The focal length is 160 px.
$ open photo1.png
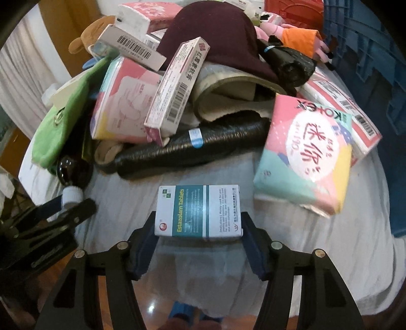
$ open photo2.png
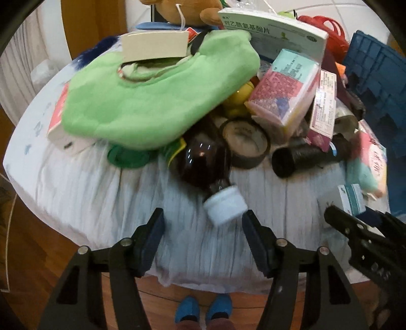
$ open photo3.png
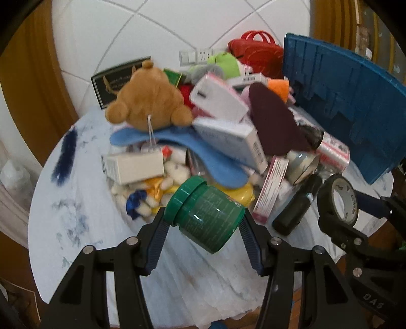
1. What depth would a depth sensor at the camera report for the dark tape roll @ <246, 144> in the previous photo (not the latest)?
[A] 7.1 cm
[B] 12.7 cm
B
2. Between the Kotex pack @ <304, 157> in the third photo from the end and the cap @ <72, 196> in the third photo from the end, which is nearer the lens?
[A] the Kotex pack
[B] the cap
A
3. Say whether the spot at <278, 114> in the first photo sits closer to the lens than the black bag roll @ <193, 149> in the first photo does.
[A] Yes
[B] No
A
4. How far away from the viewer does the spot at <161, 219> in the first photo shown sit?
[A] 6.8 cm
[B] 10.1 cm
B
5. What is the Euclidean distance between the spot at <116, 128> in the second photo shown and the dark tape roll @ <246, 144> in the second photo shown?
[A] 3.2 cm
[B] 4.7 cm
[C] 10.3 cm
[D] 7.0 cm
C
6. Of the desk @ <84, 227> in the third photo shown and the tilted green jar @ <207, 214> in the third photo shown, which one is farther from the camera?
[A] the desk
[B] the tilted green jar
A
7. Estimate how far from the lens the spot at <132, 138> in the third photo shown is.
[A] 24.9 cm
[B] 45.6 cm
A
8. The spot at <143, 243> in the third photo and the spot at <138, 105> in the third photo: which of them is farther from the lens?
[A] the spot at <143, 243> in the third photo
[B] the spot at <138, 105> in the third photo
B
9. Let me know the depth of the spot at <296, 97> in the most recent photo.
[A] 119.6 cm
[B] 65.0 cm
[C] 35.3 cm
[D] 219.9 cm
C
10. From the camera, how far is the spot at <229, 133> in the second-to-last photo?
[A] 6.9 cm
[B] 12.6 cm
B
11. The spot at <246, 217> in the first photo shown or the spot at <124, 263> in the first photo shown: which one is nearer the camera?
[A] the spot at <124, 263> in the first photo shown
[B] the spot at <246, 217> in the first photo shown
A
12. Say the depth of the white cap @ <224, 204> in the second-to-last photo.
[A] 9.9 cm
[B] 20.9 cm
A
